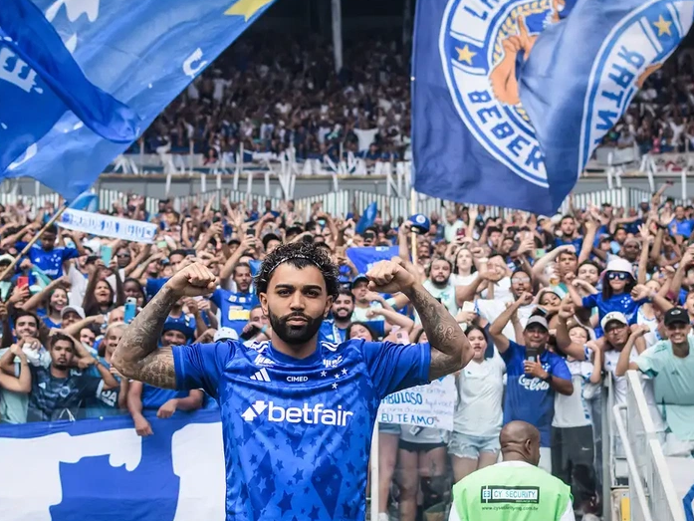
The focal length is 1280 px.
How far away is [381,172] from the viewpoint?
88.9ft

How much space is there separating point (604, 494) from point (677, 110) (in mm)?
23573

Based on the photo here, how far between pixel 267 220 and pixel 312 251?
40.9ft

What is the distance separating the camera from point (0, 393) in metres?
9.27

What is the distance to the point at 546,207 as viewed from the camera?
1064 centimetres

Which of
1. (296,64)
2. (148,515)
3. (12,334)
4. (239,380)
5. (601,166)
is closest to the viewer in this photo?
(239,380)

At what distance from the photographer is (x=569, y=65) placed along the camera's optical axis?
1107 centimetres

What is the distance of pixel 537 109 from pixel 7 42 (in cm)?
447

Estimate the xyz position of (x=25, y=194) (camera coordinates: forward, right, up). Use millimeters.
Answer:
(25783, -6516, 1333)

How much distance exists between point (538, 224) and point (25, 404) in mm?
9554

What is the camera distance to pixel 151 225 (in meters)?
12.6

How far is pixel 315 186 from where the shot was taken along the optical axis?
26424mm

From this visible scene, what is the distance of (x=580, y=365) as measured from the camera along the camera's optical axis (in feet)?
31.4

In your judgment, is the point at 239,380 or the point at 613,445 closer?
the point at 239,380

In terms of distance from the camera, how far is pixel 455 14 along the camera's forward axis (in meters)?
11.5

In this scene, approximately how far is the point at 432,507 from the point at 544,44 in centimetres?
444

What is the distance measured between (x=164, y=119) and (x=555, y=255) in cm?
2085

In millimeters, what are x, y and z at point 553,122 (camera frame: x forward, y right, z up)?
(10847, 1731, 1163)

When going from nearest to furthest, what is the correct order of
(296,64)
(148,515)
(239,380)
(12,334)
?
1. (239,380)
2. (148,515)
3. (12,334)
4. (296,64)

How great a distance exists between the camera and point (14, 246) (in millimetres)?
14326

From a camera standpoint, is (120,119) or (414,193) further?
(414,193)

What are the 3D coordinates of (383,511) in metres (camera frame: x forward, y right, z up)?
(8.81, 0.25, -1.72)

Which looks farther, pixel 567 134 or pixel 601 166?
pixel 601 166
